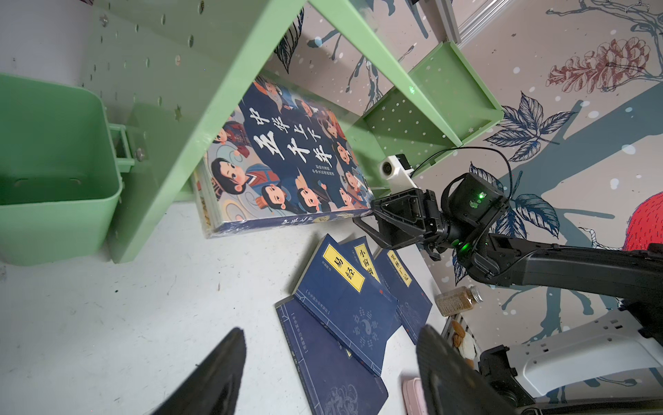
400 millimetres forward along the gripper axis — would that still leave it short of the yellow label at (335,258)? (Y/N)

N.

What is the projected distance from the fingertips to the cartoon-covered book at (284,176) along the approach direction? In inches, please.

5.8 inches.

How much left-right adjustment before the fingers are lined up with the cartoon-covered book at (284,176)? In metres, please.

Left 0.041 metres.

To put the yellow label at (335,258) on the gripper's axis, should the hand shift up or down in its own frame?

Down.

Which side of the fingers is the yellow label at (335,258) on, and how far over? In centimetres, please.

Right 1.3 centimetres.

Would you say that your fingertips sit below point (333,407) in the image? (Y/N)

N.

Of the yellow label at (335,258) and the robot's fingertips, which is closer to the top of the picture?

The yellow label at (335,258).

